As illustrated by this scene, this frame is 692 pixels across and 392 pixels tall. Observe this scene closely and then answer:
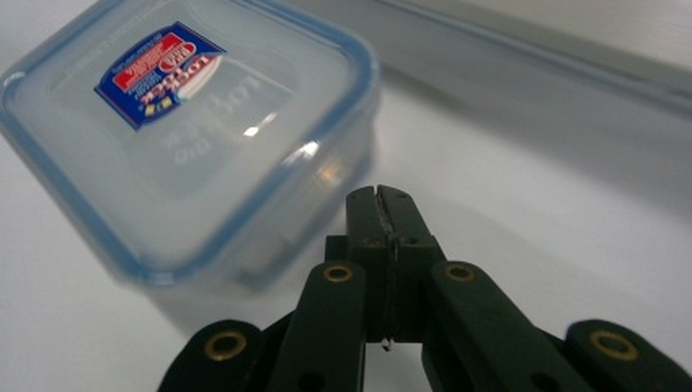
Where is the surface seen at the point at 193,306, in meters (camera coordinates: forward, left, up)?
(0.133, 0.057, -0.042)

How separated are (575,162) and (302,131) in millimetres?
102

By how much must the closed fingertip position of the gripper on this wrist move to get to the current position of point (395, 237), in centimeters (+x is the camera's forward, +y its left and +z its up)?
(-3.0, -0.3, -0.3)

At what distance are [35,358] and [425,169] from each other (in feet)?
0.551

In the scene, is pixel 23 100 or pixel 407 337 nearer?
pixel 407 337

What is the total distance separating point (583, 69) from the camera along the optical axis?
0.142m

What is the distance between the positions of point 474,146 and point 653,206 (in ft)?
0.202

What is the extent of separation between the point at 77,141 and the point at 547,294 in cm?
15.5

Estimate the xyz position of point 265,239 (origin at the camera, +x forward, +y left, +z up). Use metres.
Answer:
(0.139, 0.031, -0.017)

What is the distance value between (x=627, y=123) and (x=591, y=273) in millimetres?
62

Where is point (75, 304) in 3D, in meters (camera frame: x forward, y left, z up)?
(0.143, 0.109, -0.044)

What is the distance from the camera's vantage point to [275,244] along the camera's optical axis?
0.452ft

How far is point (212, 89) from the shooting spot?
0.349 feet

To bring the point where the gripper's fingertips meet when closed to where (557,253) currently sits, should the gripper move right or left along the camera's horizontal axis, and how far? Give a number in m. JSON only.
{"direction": "right", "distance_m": 0.062}

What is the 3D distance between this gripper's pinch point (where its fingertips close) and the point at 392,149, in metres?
0.044

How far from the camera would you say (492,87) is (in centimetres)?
15.0

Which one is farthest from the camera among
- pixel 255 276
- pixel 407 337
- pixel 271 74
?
pixel 255 276

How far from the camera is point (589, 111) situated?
0.137 metres

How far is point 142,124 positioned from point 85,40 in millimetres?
53

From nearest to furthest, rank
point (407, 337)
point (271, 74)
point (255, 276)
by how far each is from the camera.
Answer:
point (407, 337), point (271, 74), point (255, 276)

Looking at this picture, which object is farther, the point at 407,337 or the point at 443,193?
the point at 443,193

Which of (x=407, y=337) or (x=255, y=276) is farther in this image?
(x=255, y=276)

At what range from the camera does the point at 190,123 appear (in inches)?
4.05

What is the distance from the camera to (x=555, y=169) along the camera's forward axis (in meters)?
0.130

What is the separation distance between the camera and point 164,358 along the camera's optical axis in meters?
0.127

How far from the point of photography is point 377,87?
15.5 cm

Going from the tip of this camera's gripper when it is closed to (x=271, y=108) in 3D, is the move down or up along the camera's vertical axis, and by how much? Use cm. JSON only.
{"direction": "up", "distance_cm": 3.1}
